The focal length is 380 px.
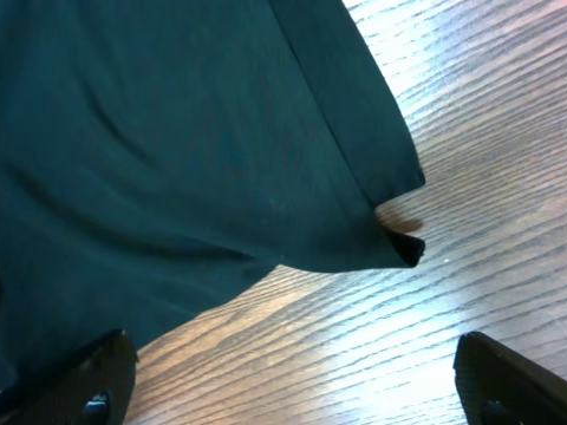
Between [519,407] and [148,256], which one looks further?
[148,256]

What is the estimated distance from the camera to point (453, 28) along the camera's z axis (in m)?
0.20

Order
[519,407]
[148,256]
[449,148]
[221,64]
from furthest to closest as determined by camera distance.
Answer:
[148,256], [221,64], [449,148], [519,407]

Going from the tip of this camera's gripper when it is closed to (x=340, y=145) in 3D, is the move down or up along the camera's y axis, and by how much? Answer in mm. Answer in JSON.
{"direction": "up", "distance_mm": 75}

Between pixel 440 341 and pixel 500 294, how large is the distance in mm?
48

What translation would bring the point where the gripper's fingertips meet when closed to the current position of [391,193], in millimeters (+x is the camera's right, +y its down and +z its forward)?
(63, -46, 135)

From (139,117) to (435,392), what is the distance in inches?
10.77

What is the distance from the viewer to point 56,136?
291 mm

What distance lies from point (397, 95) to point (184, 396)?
0.926 ft

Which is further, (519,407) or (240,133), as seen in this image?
(240,133)

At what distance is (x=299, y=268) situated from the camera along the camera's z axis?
0.845 feet

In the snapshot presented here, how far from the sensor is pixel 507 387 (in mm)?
72

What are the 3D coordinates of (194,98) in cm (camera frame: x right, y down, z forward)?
(-5.8, -7.4, 25.1)

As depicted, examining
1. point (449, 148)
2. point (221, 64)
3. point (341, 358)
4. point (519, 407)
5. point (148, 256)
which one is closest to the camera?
point (519, 407)

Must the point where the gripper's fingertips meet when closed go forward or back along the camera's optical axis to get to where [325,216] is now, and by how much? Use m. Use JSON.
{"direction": "forward", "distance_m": 0.149}

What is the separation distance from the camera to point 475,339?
0.09 m

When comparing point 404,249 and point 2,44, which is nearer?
point 404,249

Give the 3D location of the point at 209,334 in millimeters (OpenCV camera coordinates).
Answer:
(-56, 94, 295)

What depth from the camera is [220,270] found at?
27.5 centimetres

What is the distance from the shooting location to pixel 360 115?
224 mm

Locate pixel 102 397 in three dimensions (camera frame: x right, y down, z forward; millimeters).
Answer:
(-38, 39, 82)

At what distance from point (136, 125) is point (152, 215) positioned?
64 millimetres

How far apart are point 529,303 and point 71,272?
33.5 centimetres

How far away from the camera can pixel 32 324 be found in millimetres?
346

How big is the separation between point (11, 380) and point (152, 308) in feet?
0.60

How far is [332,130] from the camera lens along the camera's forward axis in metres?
0.23

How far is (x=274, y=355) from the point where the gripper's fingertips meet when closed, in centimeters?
20.1
